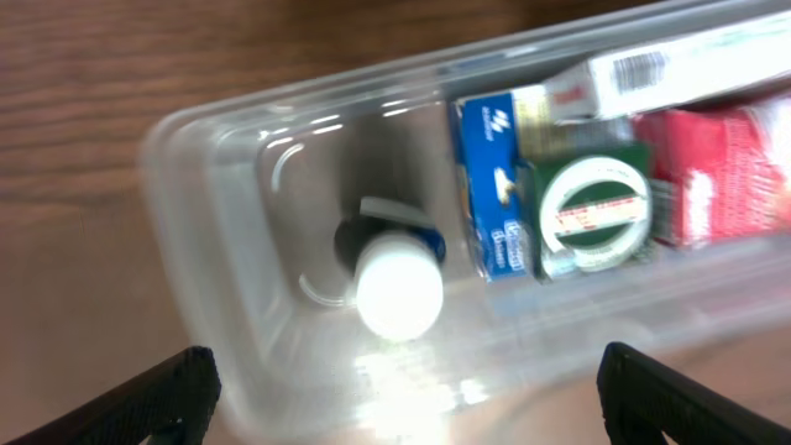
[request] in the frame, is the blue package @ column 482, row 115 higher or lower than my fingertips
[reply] higher
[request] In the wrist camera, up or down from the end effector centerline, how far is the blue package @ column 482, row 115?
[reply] 3.1 centimetres up
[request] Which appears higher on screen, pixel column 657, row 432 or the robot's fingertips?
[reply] the robot's fingertips
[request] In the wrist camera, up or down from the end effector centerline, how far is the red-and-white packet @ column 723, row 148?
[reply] 2.2 centimetres up
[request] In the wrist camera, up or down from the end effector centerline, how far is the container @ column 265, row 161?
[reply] 0.1 centimetres up
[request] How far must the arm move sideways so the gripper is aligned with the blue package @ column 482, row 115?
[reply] 4.4 centimetres right
